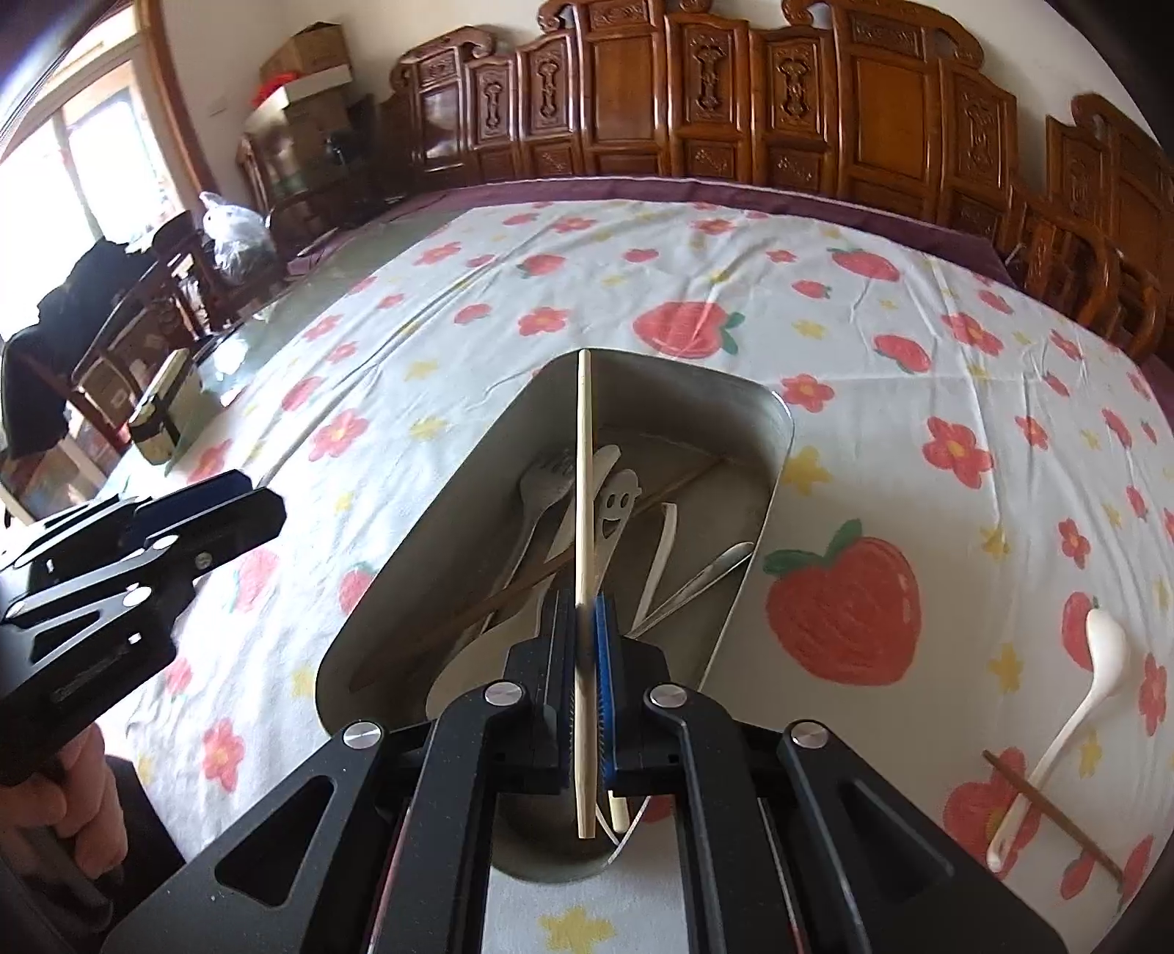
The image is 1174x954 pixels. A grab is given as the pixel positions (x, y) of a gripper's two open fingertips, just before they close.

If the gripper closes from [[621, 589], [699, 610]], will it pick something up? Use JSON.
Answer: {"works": true}

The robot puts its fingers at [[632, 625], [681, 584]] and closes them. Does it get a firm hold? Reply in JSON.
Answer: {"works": false, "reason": "slips"}

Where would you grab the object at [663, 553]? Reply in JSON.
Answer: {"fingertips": [[639, 561], [686, 572]]}

